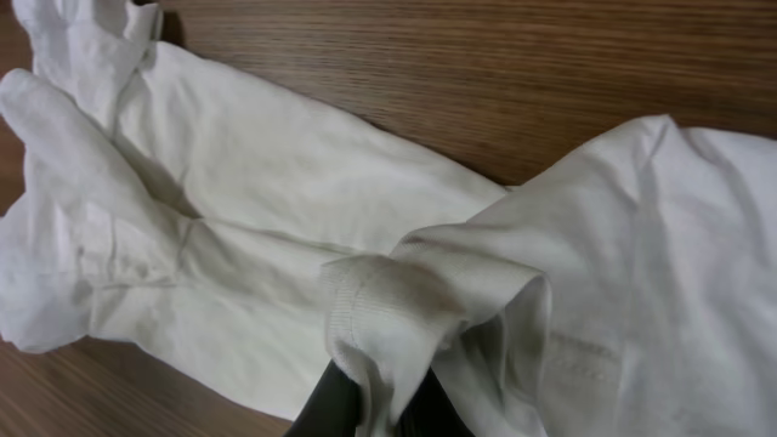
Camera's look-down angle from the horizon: 67 degrees
